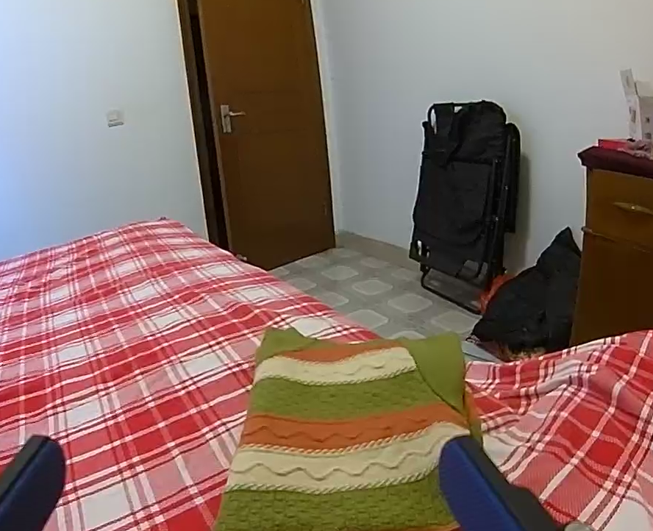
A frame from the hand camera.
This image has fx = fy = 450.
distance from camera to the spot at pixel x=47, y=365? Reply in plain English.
It's 1.8 ft away.
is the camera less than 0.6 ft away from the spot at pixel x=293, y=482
no
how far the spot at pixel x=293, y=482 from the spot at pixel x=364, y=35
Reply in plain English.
Approximately 8.4 ft.
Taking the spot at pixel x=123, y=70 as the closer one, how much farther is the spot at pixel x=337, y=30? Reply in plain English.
1.5 ft behind.
